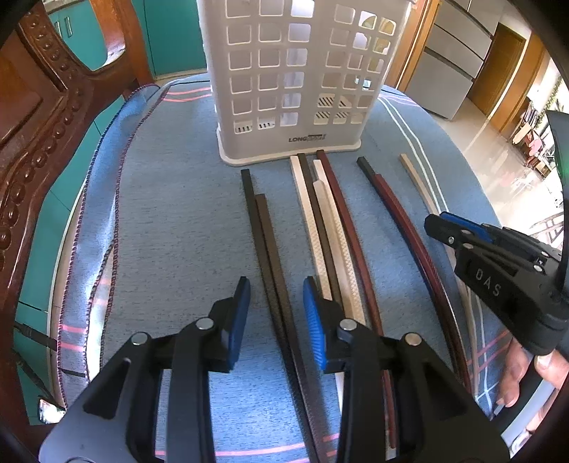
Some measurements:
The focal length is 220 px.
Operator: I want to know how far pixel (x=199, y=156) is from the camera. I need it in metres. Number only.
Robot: 0.196
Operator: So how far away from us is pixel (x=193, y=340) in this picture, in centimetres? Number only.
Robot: 7.0
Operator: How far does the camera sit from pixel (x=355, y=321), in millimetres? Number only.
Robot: 81
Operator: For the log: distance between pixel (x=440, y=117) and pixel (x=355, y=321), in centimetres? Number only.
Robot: 213.0
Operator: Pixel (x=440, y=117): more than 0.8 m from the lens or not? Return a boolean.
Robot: true
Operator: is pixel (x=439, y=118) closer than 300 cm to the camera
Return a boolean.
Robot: true
